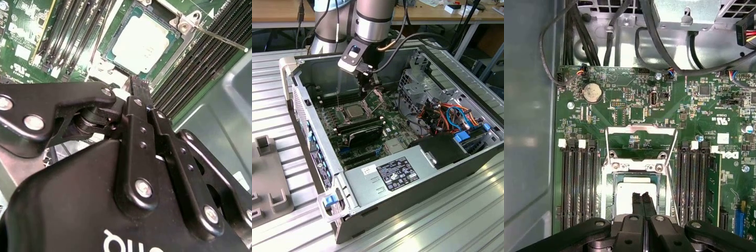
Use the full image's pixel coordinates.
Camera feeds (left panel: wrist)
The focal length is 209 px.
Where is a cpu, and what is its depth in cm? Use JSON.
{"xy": [141, 44], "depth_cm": 19.4}
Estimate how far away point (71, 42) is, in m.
0.20
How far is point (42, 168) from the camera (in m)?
0.07
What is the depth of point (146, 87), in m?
0.16
